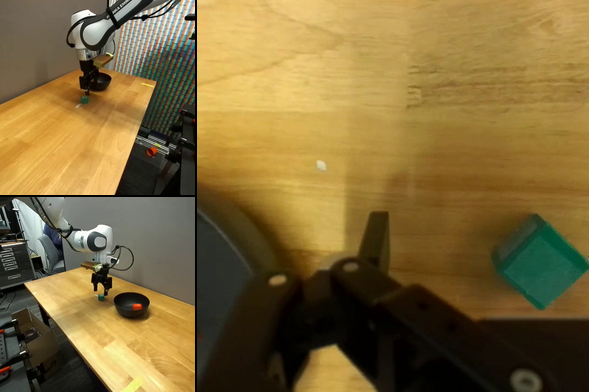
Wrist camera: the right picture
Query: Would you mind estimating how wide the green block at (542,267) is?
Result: 3.8 cm
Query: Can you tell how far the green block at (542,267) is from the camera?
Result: 19.5 cm
